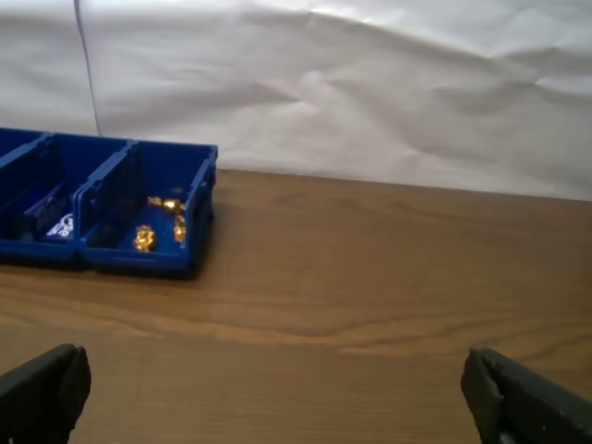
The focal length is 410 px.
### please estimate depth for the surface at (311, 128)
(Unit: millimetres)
approx. 584mm

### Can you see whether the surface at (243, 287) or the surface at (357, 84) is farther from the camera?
the surface at (357, 84)

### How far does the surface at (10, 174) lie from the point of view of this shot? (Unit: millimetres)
approx. 386mm

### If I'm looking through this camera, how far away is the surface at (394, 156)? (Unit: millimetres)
approx. 605mm

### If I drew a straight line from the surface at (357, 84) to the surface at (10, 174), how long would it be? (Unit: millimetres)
approx. 424mm

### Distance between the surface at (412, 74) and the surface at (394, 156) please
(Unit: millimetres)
approx. 116mm

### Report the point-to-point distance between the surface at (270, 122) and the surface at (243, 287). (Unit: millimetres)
approx. 285mm

